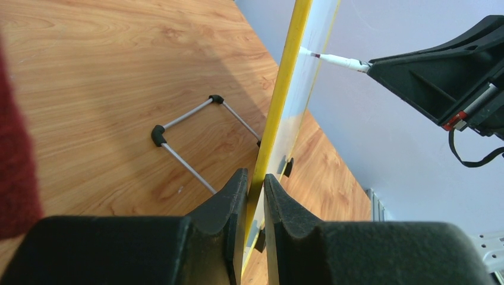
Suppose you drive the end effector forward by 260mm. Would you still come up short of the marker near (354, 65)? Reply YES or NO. NO
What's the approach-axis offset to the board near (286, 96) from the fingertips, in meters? It's 0.005m.
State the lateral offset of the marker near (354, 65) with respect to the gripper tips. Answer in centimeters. 9.1cm to the right to line up with the marker near (354, 65).
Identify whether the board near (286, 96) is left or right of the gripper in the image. It's right for the board near (286, 96).
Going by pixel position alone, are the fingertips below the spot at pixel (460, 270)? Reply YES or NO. NO.
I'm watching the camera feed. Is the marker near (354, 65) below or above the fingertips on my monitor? In the camera image, the marker near (354, 65) is above the fingertips.
